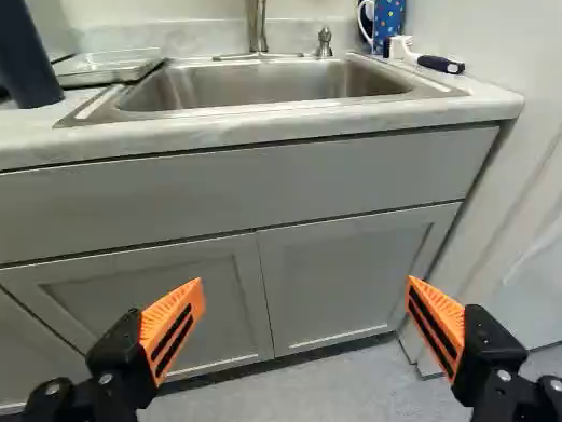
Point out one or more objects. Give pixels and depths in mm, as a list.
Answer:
- blue dotted mug (388, 18): 678 mm
- steel sink (261, 86): 734 mm
- faucet (261, 7): 651 mm

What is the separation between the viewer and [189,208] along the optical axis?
41.7cm

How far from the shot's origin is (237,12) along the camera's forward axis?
30.17 inches

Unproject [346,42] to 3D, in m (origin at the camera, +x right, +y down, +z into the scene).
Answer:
(0.205, -0.520, 0.812)

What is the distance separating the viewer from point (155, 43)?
0.761 m

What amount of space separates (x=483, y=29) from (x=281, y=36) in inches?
20.75

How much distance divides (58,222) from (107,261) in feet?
0.303

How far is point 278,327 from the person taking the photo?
0.639 meters

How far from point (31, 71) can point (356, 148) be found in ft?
1.708

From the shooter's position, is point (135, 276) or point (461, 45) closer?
point (135, 276)

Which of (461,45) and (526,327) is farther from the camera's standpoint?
(526,327)

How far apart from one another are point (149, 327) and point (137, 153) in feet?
0.965

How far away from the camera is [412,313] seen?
158 mm

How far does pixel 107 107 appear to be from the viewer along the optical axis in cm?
41.3

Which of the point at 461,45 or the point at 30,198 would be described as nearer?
the point at 30,198

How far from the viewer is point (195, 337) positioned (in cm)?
61.6

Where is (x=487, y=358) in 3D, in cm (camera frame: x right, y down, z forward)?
(8.7, 6.2, 9.6)

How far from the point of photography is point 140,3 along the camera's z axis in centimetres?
72.8
